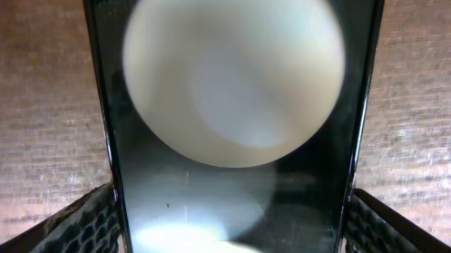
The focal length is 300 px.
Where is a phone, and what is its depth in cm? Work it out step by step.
Location: (269, 207)
Edges: (100, 97), (367, 97)
Apparent size = 367 - 100 = 267 px
Actual size: about 7.6 cm
Distance from the camera = focal length * actual size / apparent size = 300 * 7.6 / 267 = 8.5 cm
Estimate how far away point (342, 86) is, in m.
0.082
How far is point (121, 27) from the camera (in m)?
0.075
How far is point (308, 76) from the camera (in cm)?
7.9
